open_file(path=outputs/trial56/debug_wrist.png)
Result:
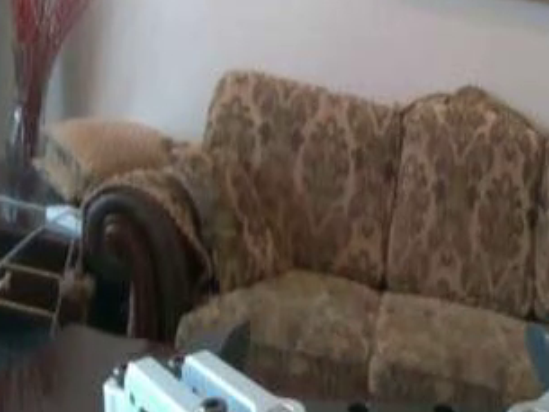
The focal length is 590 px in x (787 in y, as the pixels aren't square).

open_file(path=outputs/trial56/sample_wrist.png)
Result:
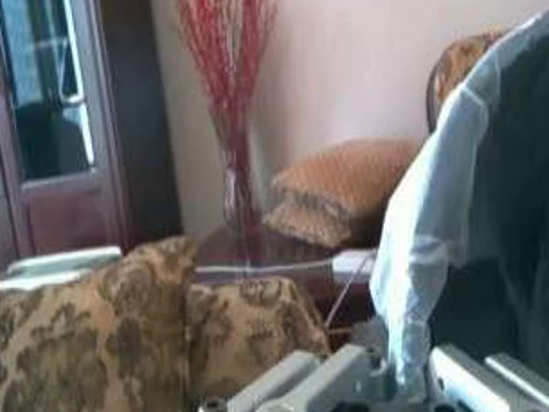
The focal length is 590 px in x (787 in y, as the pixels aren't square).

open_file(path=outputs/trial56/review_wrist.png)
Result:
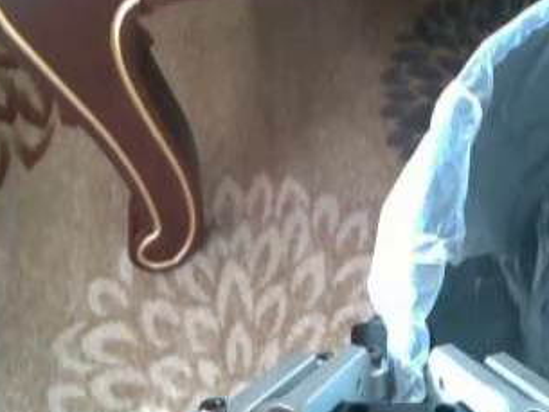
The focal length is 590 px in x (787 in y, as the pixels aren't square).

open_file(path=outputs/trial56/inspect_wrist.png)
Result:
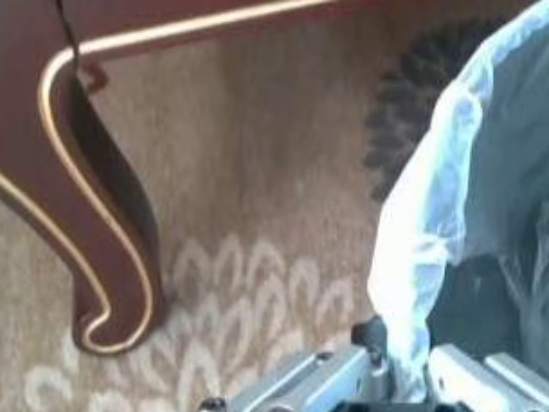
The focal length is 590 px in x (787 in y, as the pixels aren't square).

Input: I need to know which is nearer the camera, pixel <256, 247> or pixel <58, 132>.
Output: pixel <58, 132>
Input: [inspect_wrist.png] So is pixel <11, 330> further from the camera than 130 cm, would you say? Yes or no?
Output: no
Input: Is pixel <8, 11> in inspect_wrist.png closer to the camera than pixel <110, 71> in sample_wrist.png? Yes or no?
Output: yes
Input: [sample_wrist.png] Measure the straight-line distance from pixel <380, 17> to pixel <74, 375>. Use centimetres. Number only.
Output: 164
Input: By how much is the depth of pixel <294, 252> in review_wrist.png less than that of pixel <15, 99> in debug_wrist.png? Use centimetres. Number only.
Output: 182
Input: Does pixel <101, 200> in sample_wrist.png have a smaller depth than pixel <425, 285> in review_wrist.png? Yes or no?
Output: no
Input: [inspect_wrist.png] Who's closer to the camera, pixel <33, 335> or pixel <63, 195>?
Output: pixel <63, 195>
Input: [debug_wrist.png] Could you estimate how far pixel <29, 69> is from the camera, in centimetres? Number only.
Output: 252
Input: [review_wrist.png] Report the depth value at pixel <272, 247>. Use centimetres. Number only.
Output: 73
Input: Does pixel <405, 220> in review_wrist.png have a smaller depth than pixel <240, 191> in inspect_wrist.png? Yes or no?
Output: yes
